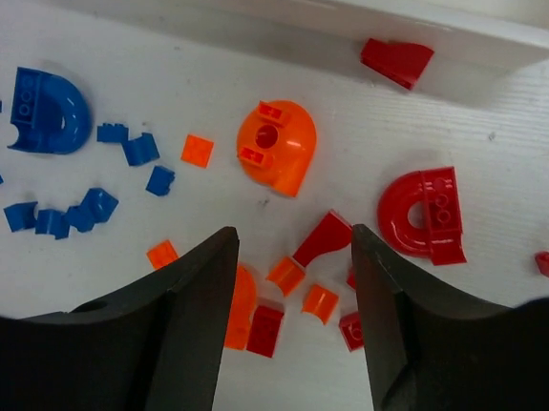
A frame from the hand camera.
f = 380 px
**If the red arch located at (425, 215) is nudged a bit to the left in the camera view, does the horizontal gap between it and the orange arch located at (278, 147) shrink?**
yes

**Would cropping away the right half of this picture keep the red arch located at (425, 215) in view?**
no

